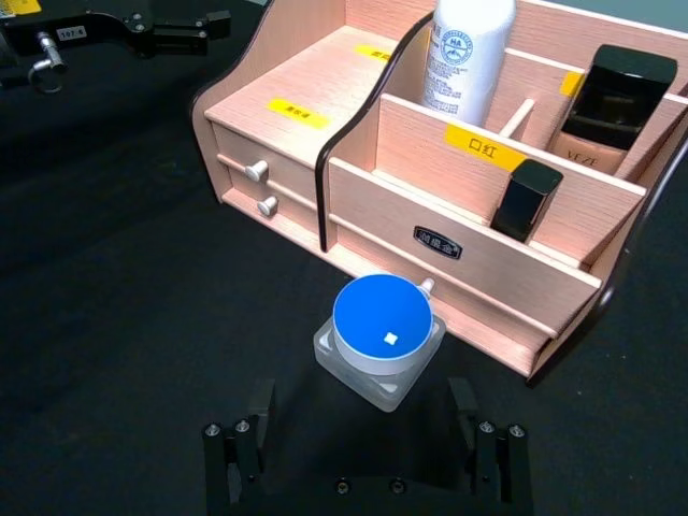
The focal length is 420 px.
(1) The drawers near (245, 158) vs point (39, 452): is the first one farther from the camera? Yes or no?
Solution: yes
